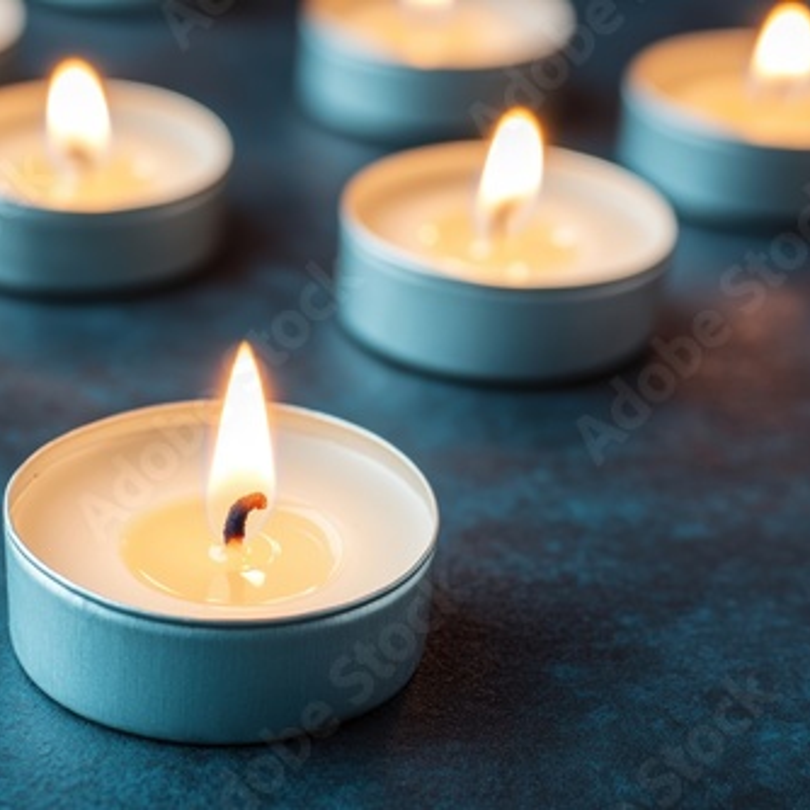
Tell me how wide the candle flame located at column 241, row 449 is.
0.5 cm
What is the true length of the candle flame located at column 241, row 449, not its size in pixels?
1.7 cm
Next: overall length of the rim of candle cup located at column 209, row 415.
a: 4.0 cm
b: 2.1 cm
a
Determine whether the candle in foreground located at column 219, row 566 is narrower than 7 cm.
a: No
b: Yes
b
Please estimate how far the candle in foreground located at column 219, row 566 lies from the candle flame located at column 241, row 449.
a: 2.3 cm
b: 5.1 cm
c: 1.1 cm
c
